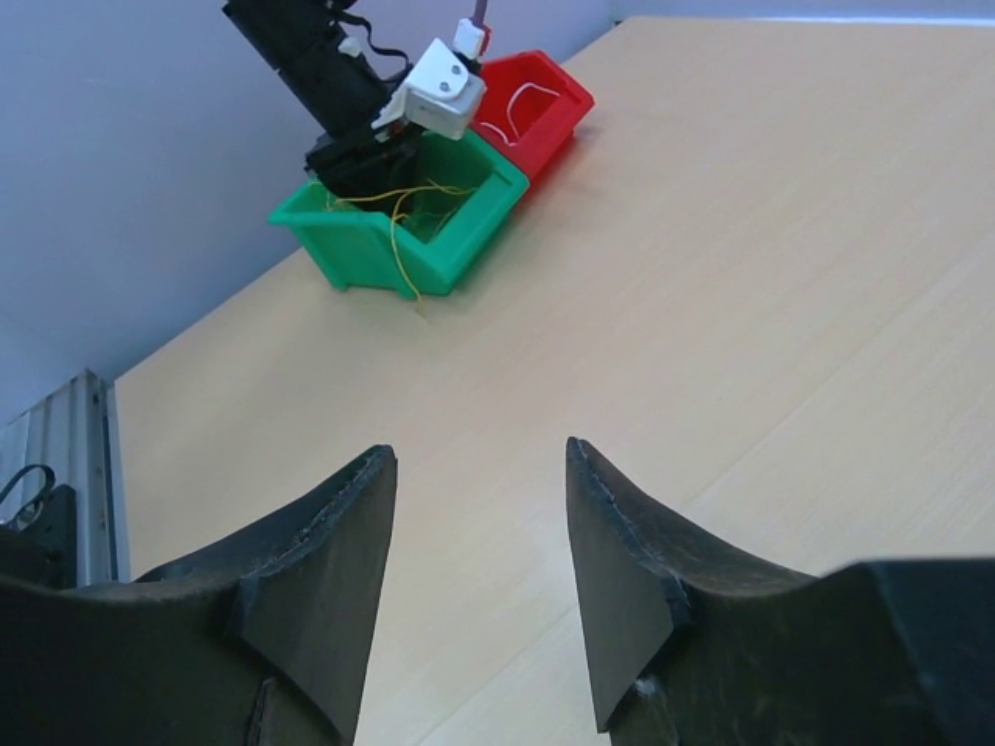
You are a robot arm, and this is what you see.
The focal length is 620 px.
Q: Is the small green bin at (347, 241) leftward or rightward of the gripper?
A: Left
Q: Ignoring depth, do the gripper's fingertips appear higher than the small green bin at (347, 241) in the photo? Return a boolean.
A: False
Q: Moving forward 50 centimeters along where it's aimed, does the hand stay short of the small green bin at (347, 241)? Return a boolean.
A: False
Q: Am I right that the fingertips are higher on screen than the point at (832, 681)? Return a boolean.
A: True
